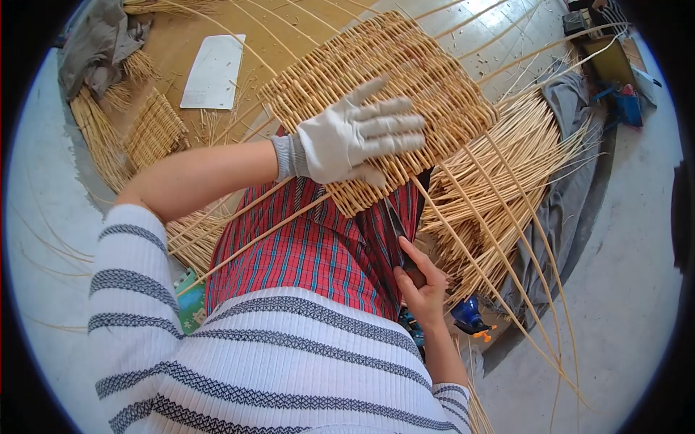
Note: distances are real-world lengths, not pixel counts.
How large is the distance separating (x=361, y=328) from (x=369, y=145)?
210 millimetres

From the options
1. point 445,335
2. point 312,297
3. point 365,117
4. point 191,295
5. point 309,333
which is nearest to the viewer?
point 309,333

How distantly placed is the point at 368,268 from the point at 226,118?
0.73 metres

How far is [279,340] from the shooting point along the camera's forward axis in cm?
16.5

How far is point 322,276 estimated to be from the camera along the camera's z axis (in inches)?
12.87

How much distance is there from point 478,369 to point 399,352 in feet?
4.25

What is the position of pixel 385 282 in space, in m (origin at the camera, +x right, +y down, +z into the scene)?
(0.065, 0.118, 0.384)

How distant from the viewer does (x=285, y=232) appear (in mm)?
343

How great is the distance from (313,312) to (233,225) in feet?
0.82

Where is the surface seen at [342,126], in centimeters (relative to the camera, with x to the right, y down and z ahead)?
(-0.7, -10.8, 25.1)

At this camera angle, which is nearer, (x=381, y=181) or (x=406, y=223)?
(x=381, y=181)

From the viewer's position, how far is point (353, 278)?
1.117 ft

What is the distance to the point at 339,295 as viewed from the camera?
0.31 meters

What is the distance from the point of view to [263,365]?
0.14 metres

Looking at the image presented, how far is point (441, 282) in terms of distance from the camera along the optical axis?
309 mm

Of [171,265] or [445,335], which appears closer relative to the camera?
[445,335]

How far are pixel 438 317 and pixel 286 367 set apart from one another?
26.5 centimetres

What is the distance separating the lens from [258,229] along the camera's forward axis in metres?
0.35

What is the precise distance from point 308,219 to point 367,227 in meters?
0.10

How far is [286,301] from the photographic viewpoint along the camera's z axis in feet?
0.68

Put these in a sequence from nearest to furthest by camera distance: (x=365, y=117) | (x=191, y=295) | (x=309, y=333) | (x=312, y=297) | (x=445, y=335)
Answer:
(x=309, y=333) < (x=312, y=297) < (x=365, y=117) < (x=445, y=335) < (x=191, y=295)

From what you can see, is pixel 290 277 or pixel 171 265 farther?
pixel 171 265

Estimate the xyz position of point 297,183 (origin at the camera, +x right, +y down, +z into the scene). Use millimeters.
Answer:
(-81, -52, 345)
